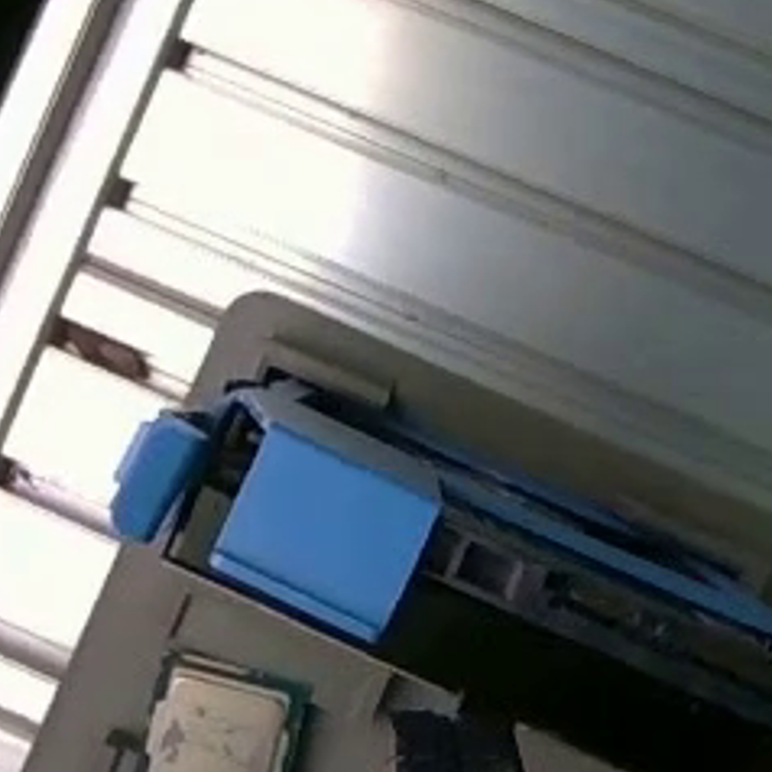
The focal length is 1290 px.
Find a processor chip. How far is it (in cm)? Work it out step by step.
Location: (225, 724)
Opposite edges: (149, 722), (291, 757)
Apparent span = sqrt((291 - 149)^2 + (757 - 722)^2) = 146 px
True span: about 3.6 cm
Distance = focal length * true span / apparent span = 1290 * 3.6 / 146 = 31.8 cm
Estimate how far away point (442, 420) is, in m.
0.326
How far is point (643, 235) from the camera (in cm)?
33.2
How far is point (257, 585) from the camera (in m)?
0.172
